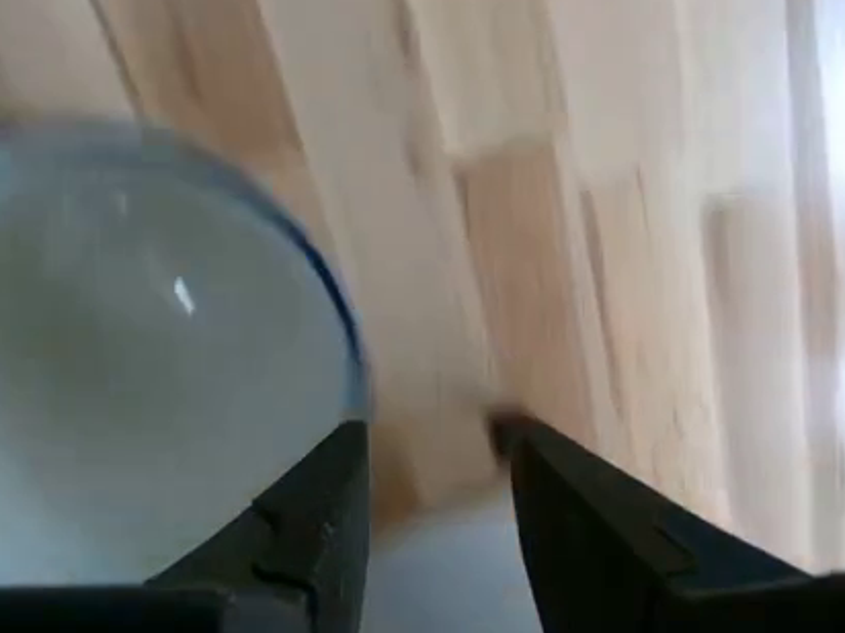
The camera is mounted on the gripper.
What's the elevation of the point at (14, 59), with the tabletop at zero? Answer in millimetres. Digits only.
0

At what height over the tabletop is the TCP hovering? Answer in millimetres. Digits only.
120

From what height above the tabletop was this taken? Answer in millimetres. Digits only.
213

